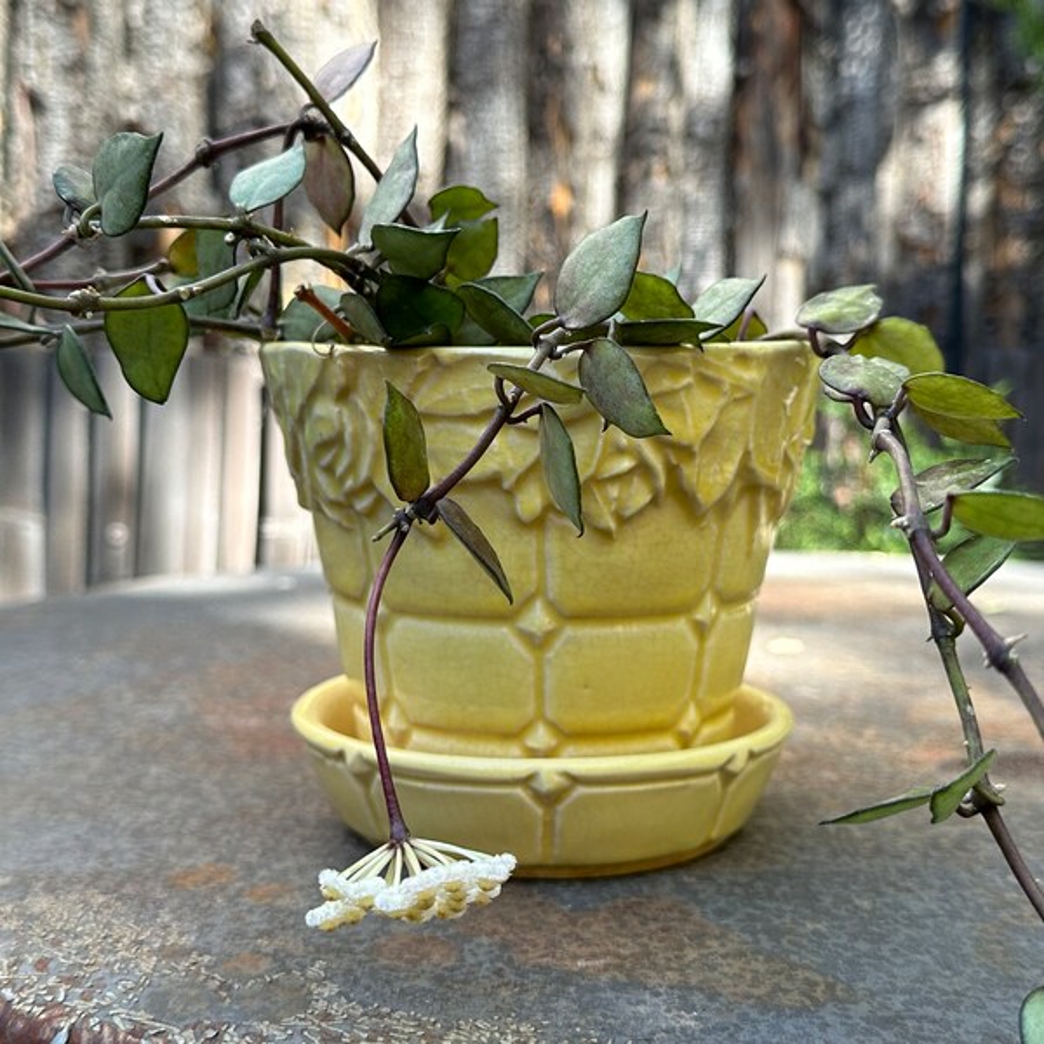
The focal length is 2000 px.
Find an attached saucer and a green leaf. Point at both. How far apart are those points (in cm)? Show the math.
Attached saucer: pixel (554, 790), depth ≈ 45.9 cm
Green leaf: pixel (561, 465), depth ≈ 40.4 cm
Gap in the image plane ≈ 7.3 cm
Depth gap = 45.9 - 40.4 = 5.5 cm
Straight-line distance = sqrt(gap in the image plane^2 + depth gap^2) = sqrt(7.3^2 + 5.5^2) = 9.1 cm
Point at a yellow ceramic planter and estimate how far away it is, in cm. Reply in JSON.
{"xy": [576, 599], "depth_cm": 46.3}
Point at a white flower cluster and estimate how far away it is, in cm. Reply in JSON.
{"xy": [409, 883], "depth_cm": 35.8}
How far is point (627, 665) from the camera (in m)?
0.47
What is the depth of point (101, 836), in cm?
50.5
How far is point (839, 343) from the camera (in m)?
0.47
